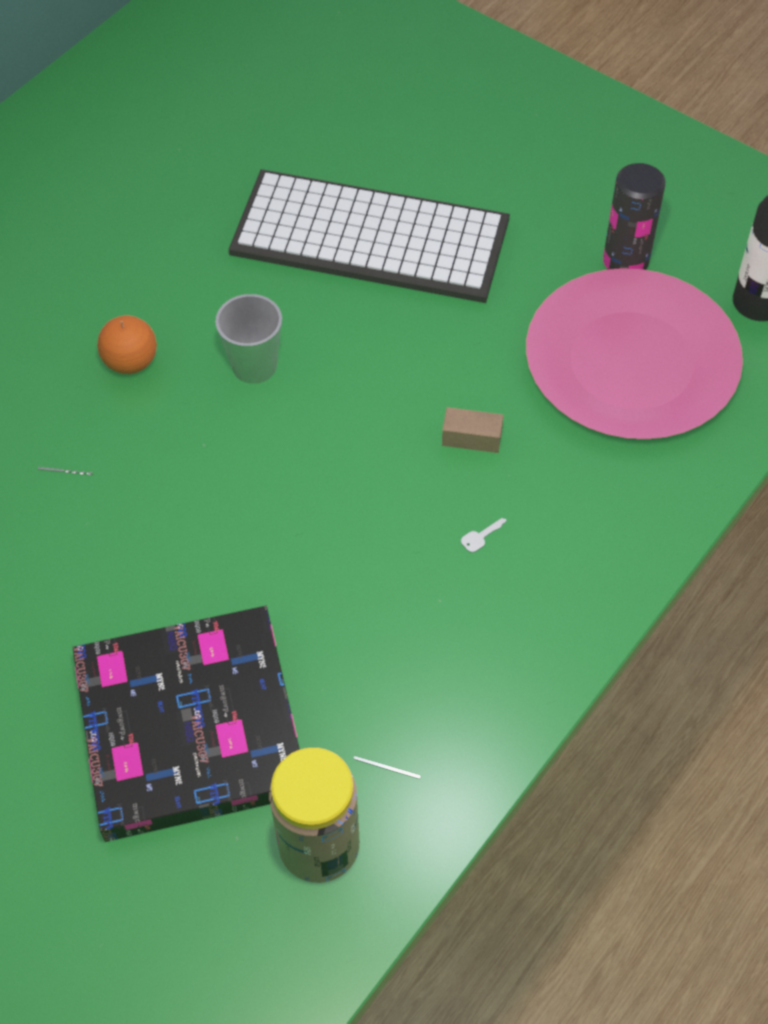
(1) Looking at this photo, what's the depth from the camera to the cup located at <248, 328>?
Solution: Depth: 1.67 m.
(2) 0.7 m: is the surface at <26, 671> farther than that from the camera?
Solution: yes
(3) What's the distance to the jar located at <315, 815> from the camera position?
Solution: 1.26 m, roughly.
